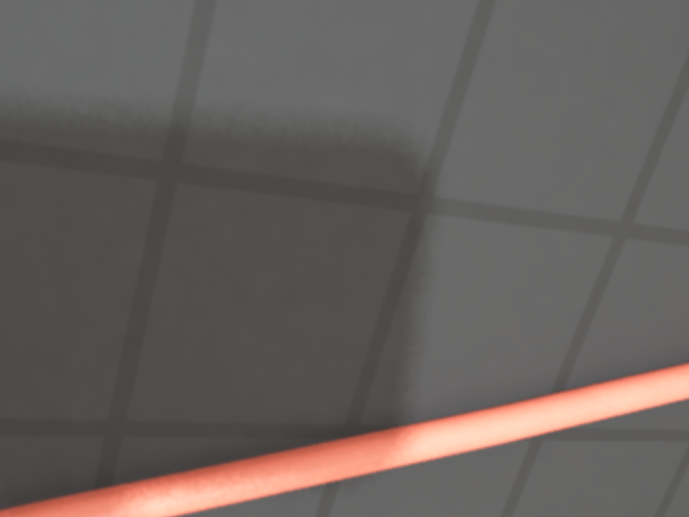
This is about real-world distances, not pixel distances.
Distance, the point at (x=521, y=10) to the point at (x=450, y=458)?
approximately 6.6 cm
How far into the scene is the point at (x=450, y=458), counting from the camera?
approximately 15.0 cm
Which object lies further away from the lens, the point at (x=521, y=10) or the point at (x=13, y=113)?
the point at (x=521, y=10)
